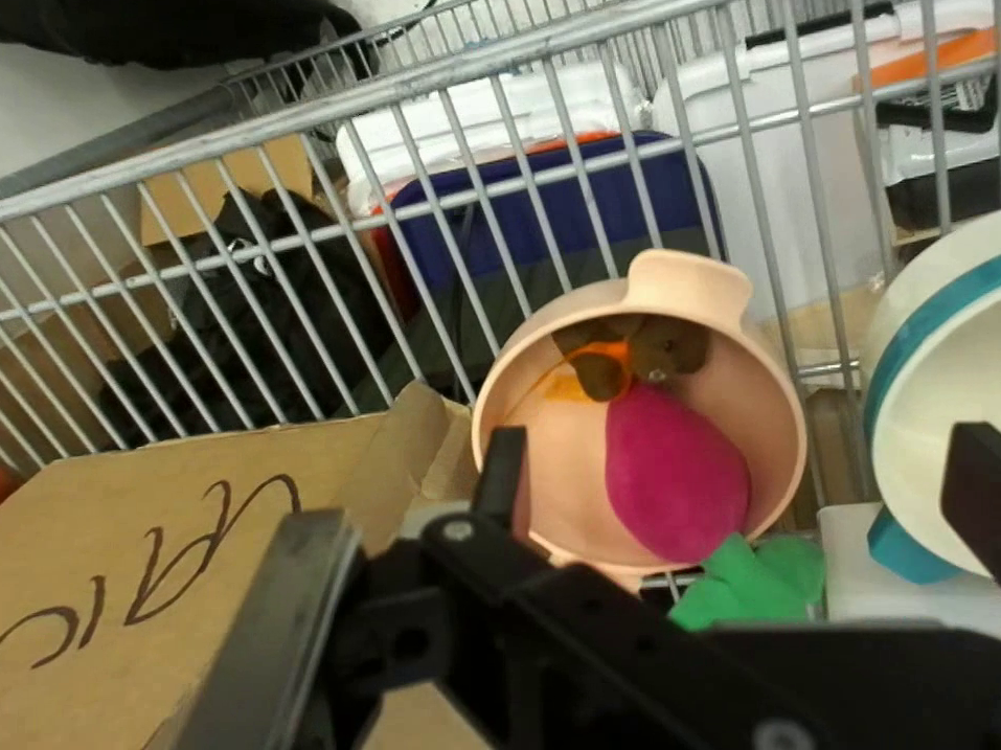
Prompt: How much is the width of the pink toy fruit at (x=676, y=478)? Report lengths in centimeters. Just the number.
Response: 6.8

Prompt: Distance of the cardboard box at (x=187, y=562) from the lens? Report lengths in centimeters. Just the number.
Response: 29.0

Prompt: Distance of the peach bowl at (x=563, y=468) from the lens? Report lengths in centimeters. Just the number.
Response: 31.2

